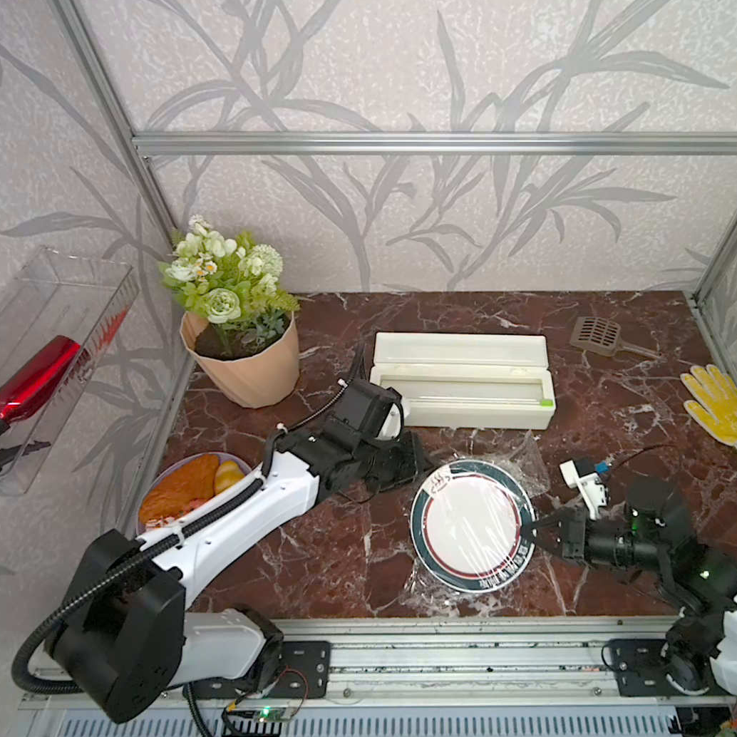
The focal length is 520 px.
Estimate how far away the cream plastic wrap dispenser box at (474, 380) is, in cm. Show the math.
Endpoints: (392, 380), (556, 380)
True size ≈ 30.8 cm
Apparent size = 556 − 392 = 164 px
Distance = focal length × true size / apparent size = 520 × 30.8 / 164 = 97.7 cm
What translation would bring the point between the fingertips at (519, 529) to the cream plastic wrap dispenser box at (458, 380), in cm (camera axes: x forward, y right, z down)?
21.8, -7.6, -19.8
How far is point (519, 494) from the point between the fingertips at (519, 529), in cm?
4.9
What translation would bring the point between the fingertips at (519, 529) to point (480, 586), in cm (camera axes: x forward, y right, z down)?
-4.0, -6.1, 6.2
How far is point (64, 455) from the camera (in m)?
0.819
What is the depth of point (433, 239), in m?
1.156
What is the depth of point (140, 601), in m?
0.410
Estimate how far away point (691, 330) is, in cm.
117.2
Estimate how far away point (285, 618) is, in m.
0.802
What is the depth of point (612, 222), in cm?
113.4
